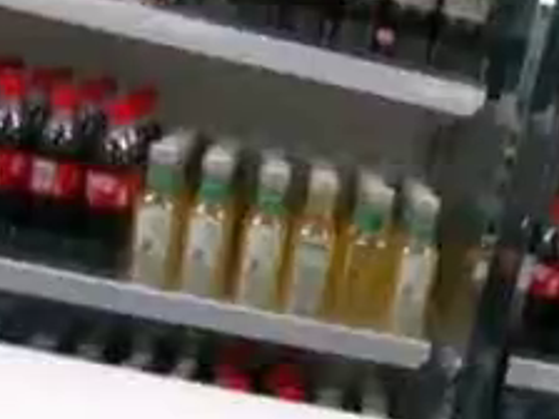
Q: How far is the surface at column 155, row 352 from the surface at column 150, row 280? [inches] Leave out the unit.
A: 8.2
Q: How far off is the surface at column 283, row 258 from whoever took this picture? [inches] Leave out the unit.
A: 46.1
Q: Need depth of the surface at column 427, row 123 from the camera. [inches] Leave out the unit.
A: 54.9
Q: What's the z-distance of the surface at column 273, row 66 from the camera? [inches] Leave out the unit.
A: 43.4
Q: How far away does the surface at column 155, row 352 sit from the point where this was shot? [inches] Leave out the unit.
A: 52.0
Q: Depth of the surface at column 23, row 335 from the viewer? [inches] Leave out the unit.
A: 50.9
